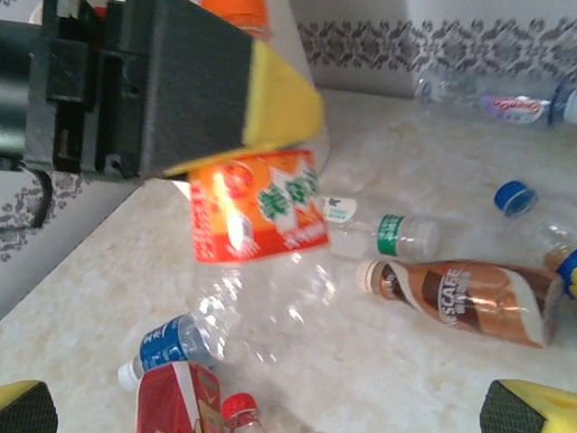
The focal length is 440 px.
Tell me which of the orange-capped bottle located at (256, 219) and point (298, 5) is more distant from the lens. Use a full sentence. Looking at the orange-capped bottle located at (256, 219) and point (298, 5), the one further back is point (298, 5).
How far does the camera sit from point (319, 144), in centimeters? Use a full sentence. From where the picture was taken, point (319, 144) is about 57.7 cm away.
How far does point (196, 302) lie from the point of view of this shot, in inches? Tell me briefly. Measured from the camera, point (196, 302) is 20.2 in away.
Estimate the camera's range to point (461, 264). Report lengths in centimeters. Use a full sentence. The estimated depth of point (461, 264) from the camera is 36.0 cm.
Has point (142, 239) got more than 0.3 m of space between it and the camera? yes
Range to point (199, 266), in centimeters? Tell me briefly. Point (199, 266) has a depth from the camera of 55.2 cm.
